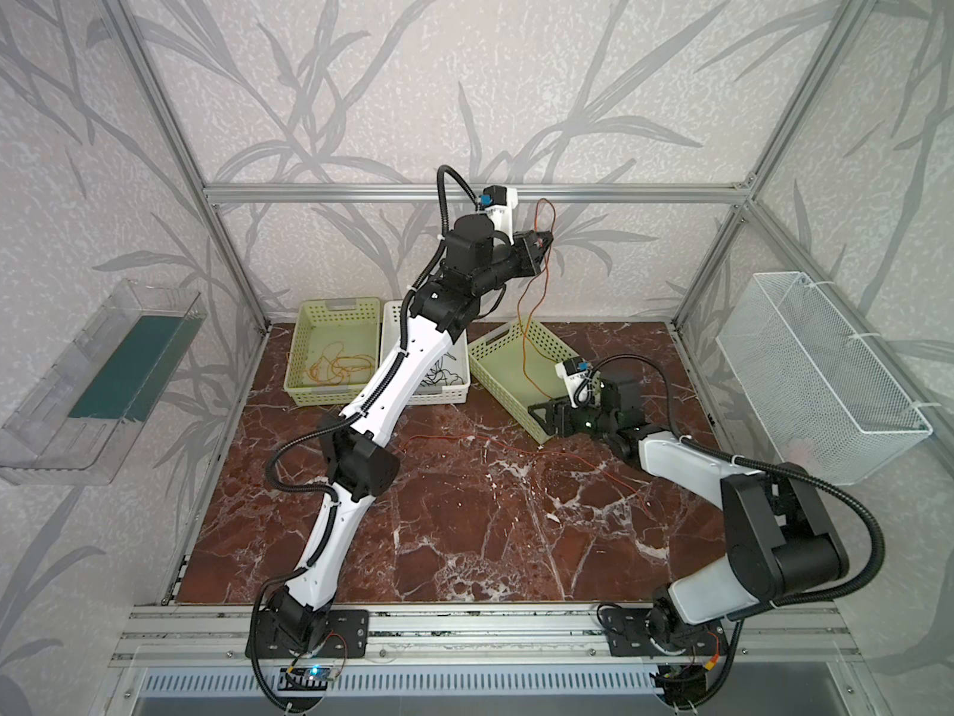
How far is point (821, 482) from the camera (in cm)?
45.4
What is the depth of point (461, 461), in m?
0.966
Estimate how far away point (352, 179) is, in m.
0.961
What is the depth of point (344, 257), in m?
1.121
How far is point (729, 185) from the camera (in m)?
0.970
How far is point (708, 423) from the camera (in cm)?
104.1
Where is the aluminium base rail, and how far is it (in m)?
(754, 634), 0.763 m
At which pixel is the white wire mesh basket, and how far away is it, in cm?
(841, 414), 62.5 cm
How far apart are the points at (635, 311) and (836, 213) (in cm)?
53.0
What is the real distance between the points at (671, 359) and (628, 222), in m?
0.379
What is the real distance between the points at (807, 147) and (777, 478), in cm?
71.1
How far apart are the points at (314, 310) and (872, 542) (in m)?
1.131
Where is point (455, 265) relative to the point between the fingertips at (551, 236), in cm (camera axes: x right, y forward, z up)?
-16.5, -13.6, -7.9
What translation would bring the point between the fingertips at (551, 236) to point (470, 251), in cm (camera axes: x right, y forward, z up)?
-14.6, -16.3, -6.6
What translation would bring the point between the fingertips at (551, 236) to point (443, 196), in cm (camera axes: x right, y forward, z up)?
-18.2, -16.3, 0.8
